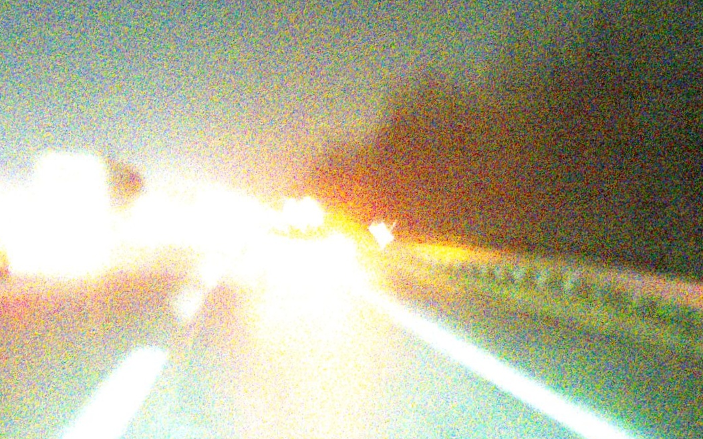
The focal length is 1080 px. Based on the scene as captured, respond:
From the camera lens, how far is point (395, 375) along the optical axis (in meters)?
10.7

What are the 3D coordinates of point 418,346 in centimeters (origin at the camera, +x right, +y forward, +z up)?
(84, 1357, -152)

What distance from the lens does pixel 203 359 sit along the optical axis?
1195 cm

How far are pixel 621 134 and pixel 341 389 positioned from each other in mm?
19246

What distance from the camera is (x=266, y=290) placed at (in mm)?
20903

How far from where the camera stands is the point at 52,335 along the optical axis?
47.4 feet

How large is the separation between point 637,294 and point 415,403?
1039 centimetres

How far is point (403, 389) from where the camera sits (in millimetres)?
10210

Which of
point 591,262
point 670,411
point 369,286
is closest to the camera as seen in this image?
point 670,411

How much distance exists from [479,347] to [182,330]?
14.0ft

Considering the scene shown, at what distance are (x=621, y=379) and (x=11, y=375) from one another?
6.03m

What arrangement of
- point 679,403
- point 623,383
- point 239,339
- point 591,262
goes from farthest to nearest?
point 591,262, point 239,339, point 623,383, point 679,403

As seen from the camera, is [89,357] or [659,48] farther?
[659,48]

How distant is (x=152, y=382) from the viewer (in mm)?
10357

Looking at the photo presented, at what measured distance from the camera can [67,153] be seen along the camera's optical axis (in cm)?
4135

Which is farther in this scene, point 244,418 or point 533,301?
point 533,301

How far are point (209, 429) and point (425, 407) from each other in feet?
6.58

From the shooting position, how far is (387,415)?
8630mm

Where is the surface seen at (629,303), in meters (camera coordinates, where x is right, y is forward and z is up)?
(4.80, 18.93, -1.38)

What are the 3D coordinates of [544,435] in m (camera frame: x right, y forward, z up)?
(1.43, 8.09, -1.53)

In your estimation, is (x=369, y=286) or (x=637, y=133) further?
(x=637, y=133)

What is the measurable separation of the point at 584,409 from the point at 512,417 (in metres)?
0.69

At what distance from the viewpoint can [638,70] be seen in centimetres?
2599
